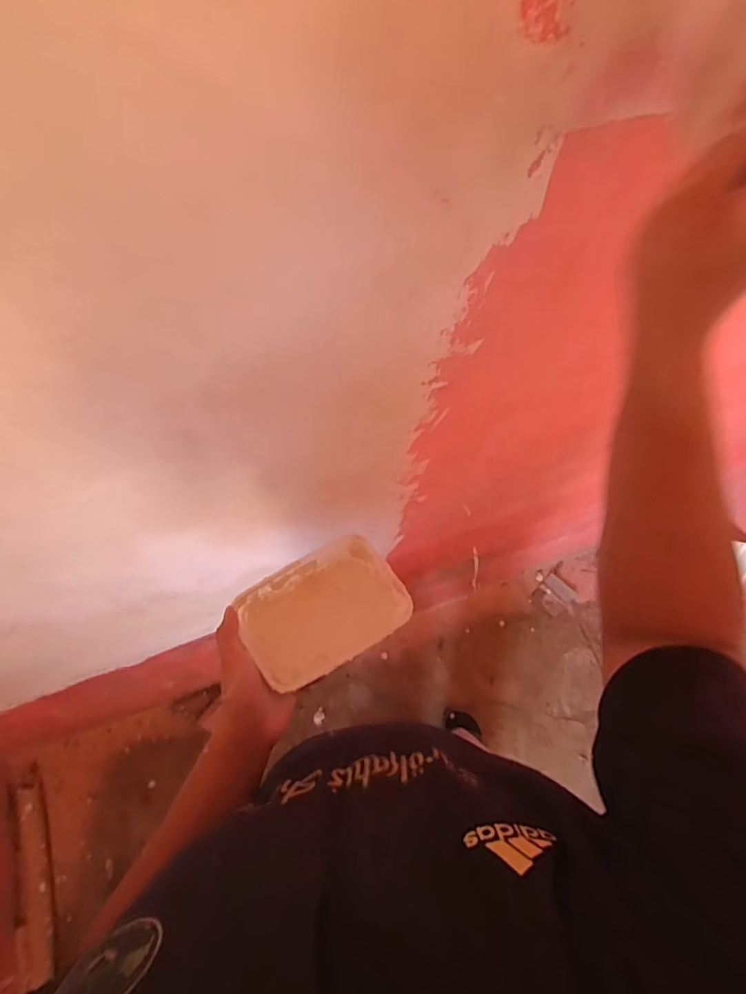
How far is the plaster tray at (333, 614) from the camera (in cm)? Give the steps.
Endpoints: (249, 654), (392, 570)
Actual size ≈ 18.2 cm
Apparent size = sqrt((392 - 249)^2 + (654 - 570)^2) = 166 px
Focal length ≈ 500 px
Distance from the camera = focal length * actual size / apparent size = 500 * 18.2 / 166 = 54.8 cm
